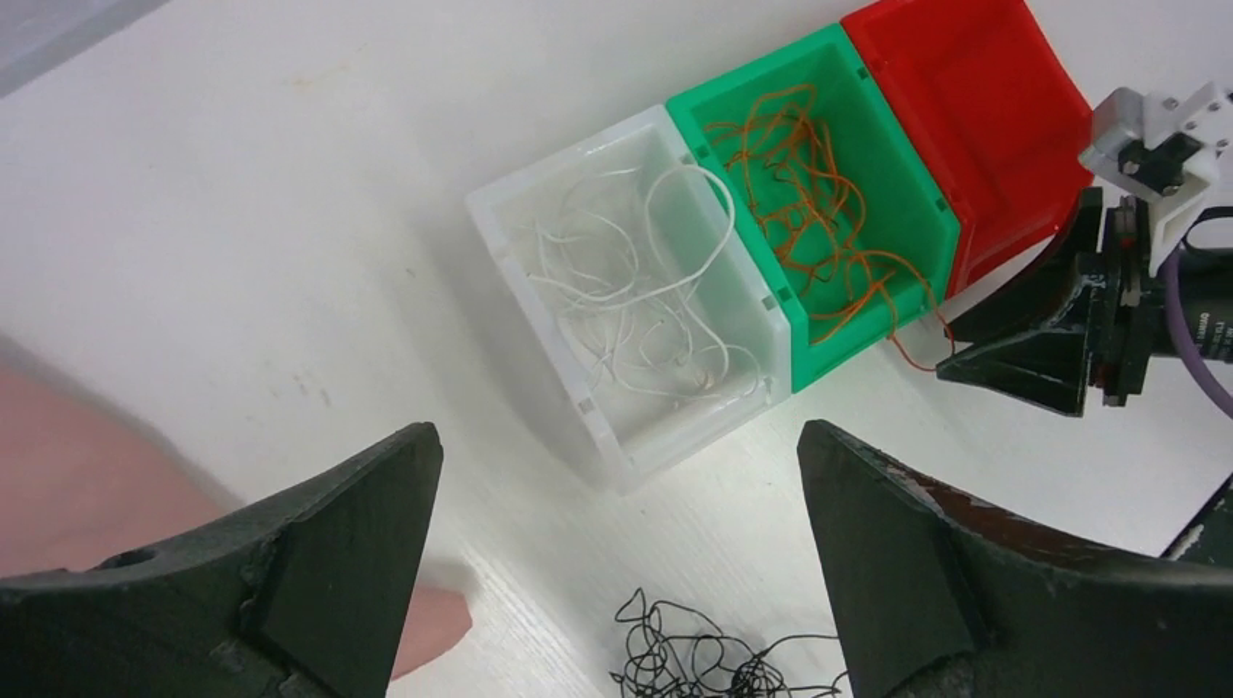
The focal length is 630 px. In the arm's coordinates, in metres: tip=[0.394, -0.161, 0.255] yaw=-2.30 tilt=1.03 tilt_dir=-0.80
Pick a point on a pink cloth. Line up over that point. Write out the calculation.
Pink cloth: pixel (101, 498)
Where the gripper would land: (579, 439)
Offset right in the image ≈ -0.244 m
Offset up in the image ≈ -0.028 m
Image right, in the arm's axes = (cos(yaw), sin(yaw)) = (cos(-2.30), sin(-2.30)) = (-0.666, -0.746)
Image up, in the arm's axes = (-sin(yaw), cos(yaw)) = (0.746, -0.666)
Move = offset right · image right + offset up · image up = -0.244 · (-0.666, -0.746) + (-0.028) · (0.746, -0.666) = (0.142, 0.201) m
Target = tip + move = (0.394, -0.161) + (0.142, 0.201) = (0.536, 0.040) m
Distance to move = √(0.142² + 0.201²) = 0.246 m
Lined up before the move (within 0.02 m)? 0.246 ≥ 0.02, so no
